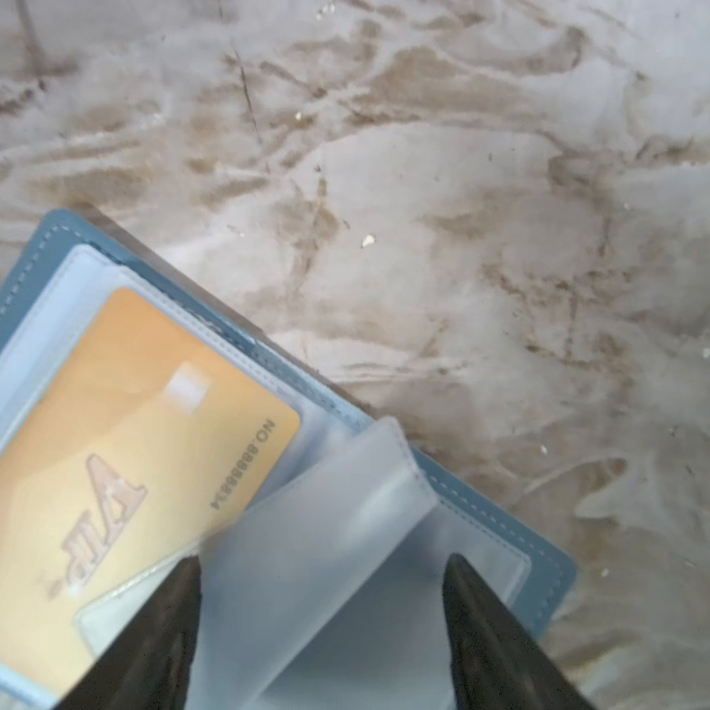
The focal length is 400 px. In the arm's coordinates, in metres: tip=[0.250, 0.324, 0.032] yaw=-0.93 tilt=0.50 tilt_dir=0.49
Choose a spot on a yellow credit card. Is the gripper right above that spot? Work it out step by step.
Yellow credit card: pixel (152, 439)
Where the gripper would land: (321, 550)
Offset right in the image ≈ -0.042 m
Offset up in the image ≈ 0.030 m
Image right, in the arm's axes = (cos(yaw), sin(yaw)) = (cos(-0.93), sin(-0.93)) = (0.598, -0.802)
Image up, in the arm's axes = (-sin(yaw), cos(yaw)) = (0.802, 0.598)
Move = offset right · image right + offset up · image up = -0.042 · (0.598, -0.802) + 0.030 · (0.802, 0.598) = (-0.001, 0.052) m
New position = tip + move = (0.250, 0.324) + (-0.001, 0.052) = (0.249, 0.376) m
Distance to move = √((-0.001)² + 0.052²) = 0.052 m
Lined up (within 0.02 m)? 0.052 ≥ 0.02, so no
